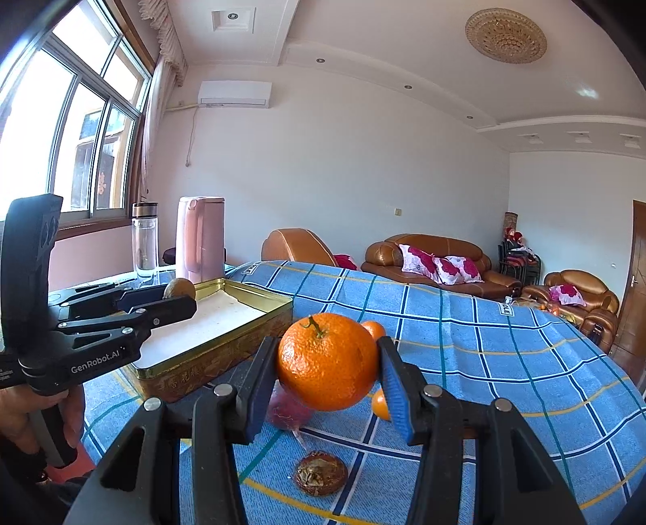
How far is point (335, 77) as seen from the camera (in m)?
2.278

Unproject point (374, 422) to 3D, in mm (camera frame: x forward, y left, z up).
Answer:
(219, -49, -147)

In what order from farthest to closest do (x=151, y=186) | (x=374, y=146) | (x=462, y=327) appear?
(x=374, y=146)
(x=151, y=186)
(x=462, y=327)

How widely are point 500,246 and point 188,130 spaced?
182.73 inches

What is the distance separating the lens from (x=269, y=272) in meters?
0.603

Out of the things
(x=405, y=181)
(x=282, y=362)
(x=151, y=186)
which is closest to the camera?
(x=282, y=362)

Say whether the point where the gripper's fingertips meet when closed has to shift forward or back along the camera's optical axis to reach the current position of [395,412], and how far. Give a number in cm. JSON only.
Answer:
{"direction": "back", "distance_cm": 5.3}

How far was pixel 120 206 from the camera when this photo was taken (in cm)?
160.6

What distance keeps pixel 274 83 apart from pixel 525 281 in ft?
14.200

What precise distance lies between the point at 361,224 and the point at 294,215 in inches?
31.22

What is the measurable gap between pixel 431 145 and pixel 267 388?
3679mm

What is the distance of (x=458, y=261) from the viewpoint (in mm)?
2733

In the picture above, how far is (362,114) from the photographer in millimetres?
2517

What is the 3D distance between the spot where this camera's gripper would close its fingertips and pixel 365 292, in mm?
402

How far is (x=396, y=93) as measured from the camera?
2.537m

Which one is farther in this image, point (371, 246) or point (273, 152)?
point (371, 246)

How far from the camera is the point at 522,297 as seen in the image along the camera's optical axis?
95.48 inches

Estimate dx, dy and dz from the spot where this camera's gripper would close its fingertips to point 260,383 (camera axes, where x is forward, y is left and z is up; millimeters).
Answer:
(-47, 25, -2)

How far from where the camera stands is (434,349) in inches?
14.60

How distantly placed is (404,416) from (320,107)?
304.6cm

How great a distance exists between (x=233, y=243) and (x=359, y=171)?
5.391 feet

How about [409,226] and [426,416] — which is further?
[409,226]

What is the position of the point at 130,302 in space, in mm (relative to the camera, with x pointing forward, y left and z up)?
(152, 155, -20)

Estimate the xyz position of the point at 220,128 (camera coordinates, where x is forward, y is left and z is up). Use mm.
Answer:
(2125, 1131, 1602)

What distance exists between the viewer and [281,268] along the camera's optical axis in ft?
2.017

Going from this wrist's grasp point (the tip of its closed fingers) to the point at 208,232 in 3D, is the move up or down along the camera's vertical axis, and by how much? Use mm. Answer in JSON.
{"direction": "up", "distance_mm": 144}

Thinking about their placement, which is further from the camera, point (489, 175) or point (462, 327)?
point (489, 175)
